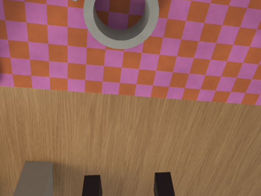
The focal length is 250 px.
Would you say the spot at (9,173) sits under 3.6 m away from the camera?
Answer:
yep
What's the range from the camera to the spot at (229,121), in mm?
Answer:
1604 mm
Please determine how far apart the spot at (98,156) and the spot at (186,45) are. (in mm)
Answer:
1385 mm
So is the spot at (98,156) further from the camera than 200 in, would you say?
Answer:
nope
